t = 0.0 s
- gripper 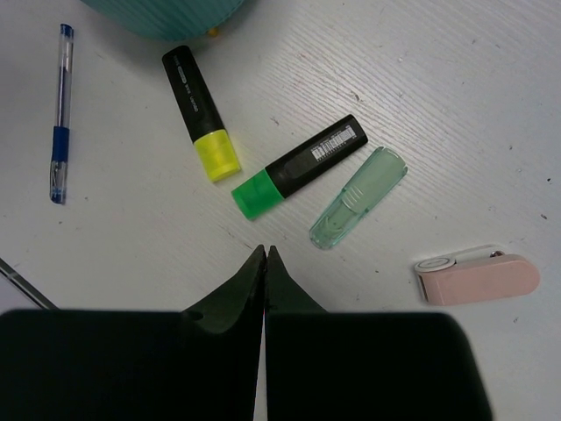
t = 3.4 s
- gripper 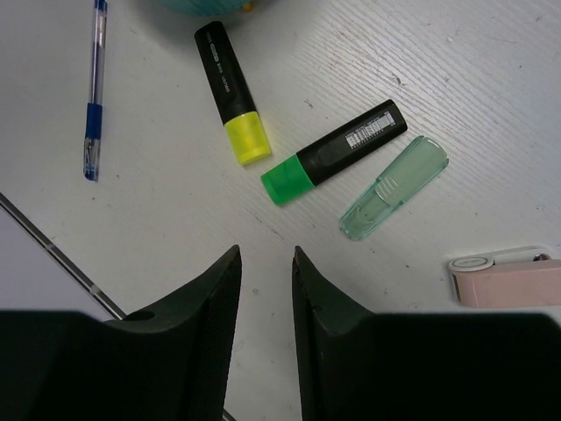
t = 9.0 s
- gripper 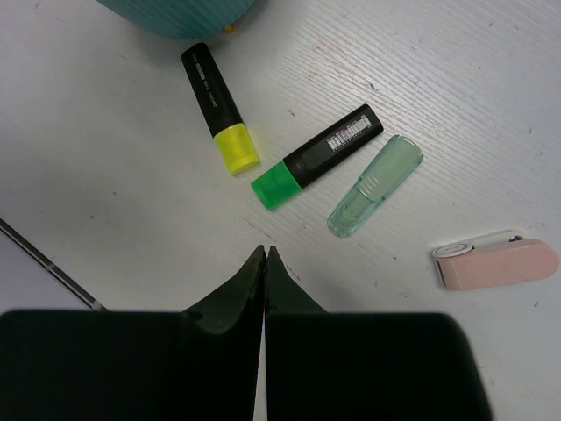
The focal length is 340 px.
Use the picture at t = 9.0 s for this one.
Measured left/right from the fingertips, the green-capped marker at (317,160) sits 3.3 cm to the right.
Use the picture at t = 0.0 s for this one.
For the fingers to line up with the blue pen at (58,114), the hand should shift 18.7 cm to the left.
